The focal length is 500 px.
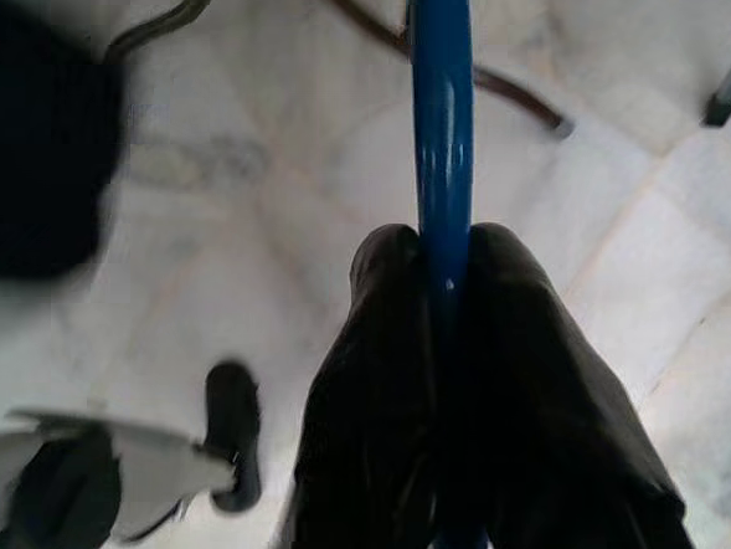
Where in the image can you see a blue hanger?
(442, 134)

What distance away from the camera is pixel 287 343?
638 mm

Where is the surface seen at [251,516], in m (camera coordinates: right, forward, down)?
(-0.145, 0.634, 0.307)

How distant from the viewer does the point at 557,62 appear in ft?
2.030

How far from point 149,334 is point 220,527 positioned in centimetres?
26.3

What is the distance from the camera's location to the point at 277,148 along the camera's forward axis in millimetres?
644

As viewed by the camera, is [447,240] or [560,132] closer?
[447,240]

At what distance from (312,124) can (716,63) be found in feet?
1.635

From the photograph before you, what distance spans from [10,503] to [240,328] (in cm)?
36.2

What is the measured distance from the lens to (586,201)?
61.4 centimetres

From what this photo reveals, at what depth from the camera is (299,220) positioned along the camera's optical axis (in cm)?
63.9

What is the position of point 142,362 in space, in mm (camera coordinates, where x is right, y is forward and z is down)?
(-291, 652, 114)

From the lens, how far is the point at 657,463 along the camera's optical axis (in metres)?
0.061

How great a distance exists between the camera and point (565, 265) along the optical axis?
2.019ft

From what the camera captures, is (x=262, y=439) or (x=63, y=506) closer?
(x=63, y=506)

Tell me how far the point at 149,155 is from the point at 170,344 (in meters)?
0.249

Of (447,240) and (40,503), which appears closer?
(447,240)

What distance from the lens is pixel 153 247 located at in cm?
65.3
